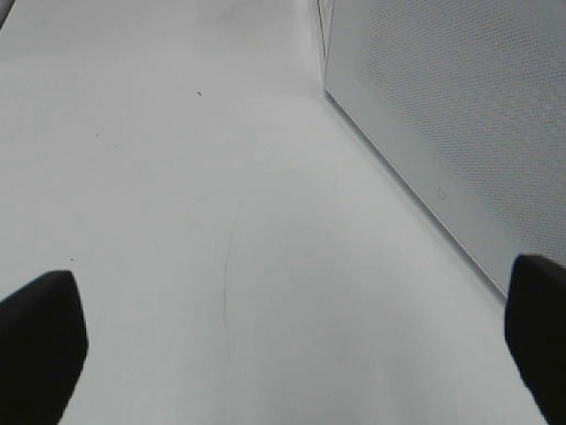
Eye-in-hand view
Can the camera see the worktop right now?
Yes
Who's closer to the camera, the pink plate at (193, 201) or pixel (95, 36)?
Pink plate not found
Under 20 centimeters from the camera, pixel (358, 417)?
No
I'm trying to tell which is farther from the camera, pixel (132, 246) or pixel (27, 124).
pixel (27, 124)
